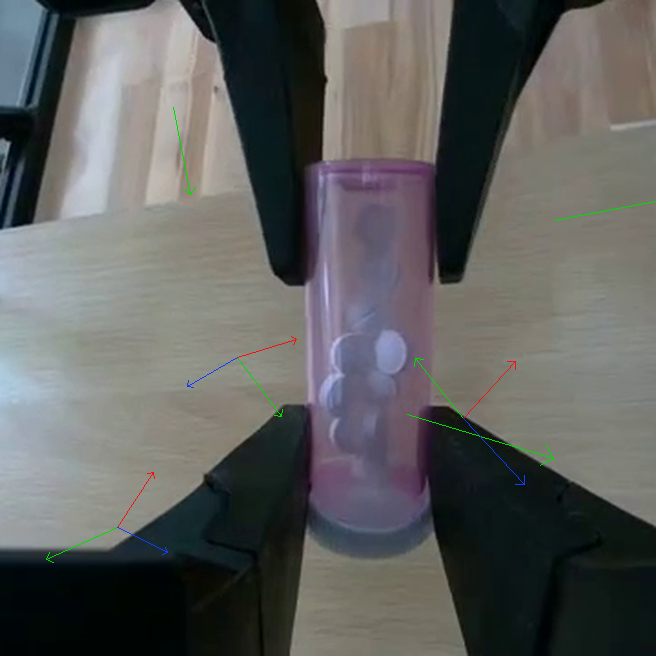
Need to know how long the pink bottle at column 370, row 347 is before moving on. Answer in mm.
~65 mm

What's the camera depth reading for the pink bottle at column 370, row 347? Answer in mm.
~98 mm

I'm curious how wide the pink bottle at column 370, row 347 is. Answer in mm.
~21 mm

